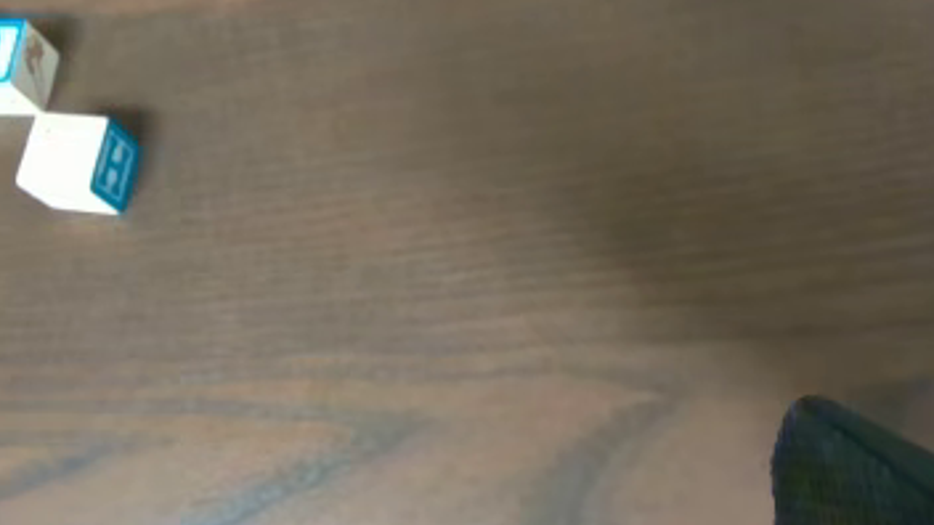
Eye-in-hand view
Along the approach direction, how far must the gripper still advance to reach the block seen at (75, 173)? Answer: 212 mm
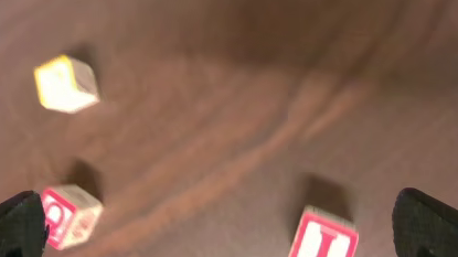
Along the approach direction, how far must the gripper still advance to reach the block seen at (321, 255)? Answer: 63 mm
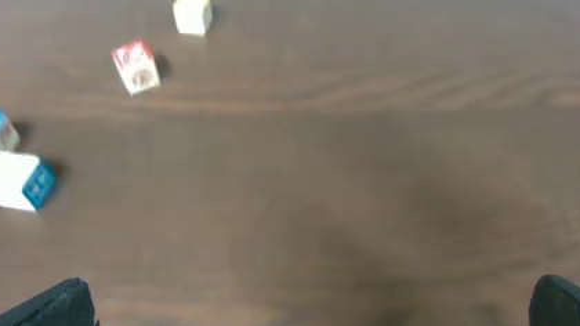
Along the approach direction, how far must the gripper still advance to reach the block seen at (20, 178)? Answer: 205 mm
